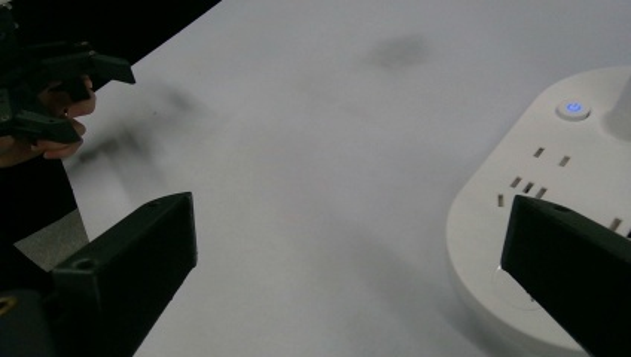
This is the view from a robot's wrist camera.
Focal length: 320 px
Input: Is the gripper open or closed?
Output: The gripper is open.
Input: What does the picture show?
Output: A wrist or gripper camera looks down at a pale surface with a white slotted device on the right, dark gripper jaws at the bottom, and a hand near another dark gripper at the upper left.
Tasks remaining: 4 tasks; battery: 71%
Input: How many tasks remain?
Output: There are 4 tasks remaining.
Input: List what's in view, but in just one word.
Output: Electronics
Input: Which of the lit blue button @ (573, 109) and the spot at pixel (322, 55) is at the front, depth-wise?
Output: the lit blue button @ (573, 109)
